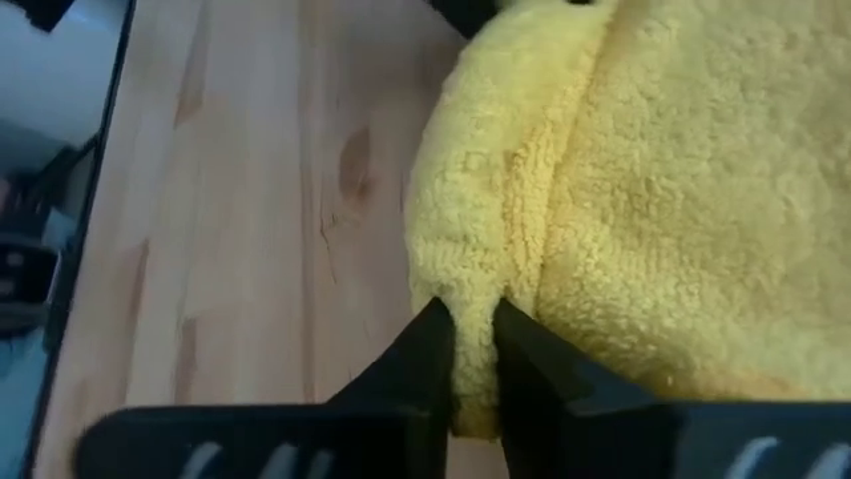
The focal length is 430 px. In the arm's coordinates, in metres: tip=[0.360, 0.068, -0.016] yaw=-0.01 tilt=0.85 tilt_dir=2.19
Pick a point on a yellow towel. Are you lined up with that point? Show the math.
Yellow towel: at (665, 200)
Going straight down, the gripper lands at: (474, 314)
Gap right in the image: about 0.046 m
Gap up in the image: about 0.025 m
Image right, in the arm's axes = (cos(yaw), sin(yaw)) = (cos(-0.01), sin(-0.01)) = (1.000, -0.010)
Image up, in the arm's axes = (-sin(yaw), cos(yaw)) = (0.010, 1.000)
Move = gap right * image right + gap up * image up = 0.046 * (1.000, -0.010) + 0.025 * (0.010, 1.000) = (0.046, 0.025) m
New position = tip + move = (0.360, 0.068) + (0.046, 0.025) = (0.406, 0.093) m
Distance to move = sqrt(0.046^2 + 0.025^2) = 0.052 m
Lined up (within 0.02 m)? 0.052 >= 0.02, so no
